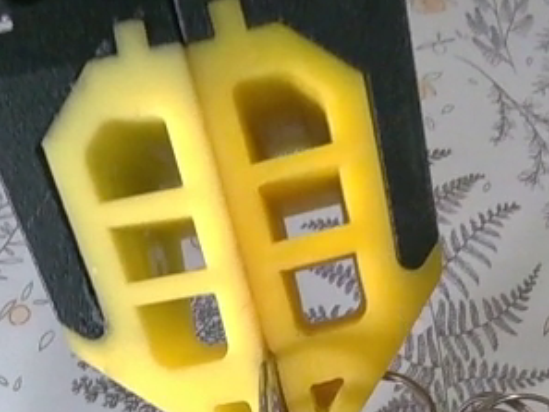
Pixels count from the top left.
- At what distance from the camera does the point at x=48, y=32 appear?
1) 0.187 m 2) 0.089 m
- 2
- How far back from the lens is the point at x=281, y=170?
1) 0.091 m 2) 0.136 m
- 1
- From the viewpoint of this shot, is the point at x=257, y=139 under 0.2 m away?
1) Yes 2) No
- 1
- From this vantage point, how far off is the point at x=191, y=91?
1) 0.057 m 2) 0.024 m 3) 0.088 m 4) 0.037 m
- 3
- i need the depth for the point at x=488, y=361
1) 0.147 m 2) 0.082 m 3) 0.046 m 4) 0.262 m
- 4
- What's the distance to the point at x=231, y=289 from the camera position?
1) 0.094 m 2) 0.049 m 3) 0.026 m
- 1
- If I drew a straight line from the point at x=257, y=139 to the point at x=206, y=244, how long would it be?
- 0.015 m.
